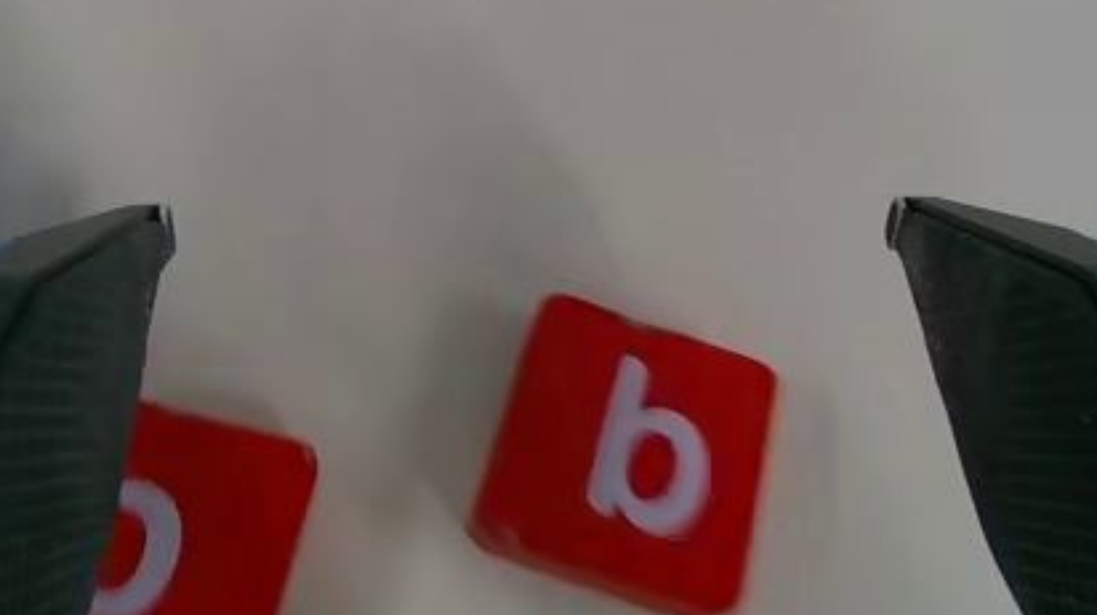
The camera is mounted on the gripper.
Prompt: I'd like to know the width of the red block at x=624, y=472. Tell me briefly.
Response: 0.030 m, roughly.

Prompt: distance camera the red block at x=624, y=472
Tell me briefly.
Response: 0.119 m from the camera.

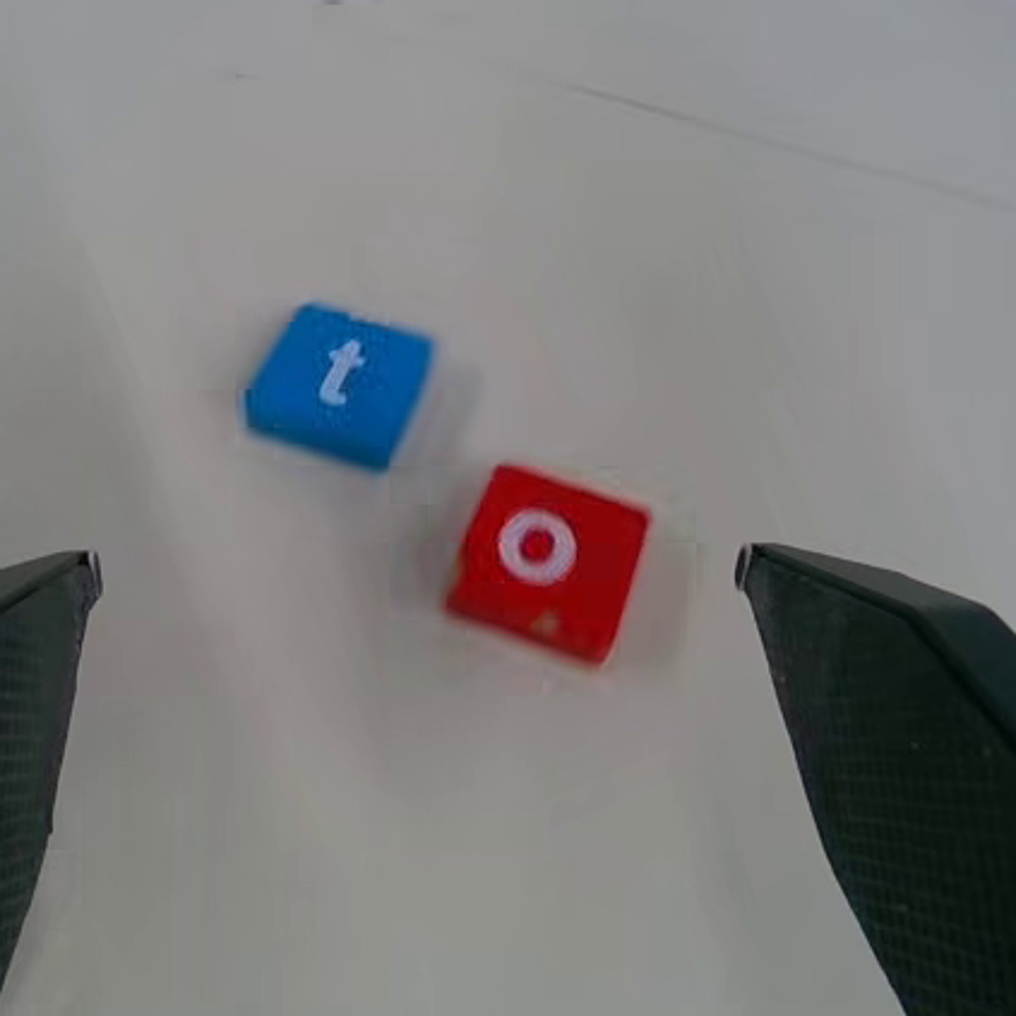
Prompt: distance camera the red block at x=551, y=551
Tell me briefly.
Response: 0.174 m from the camera.

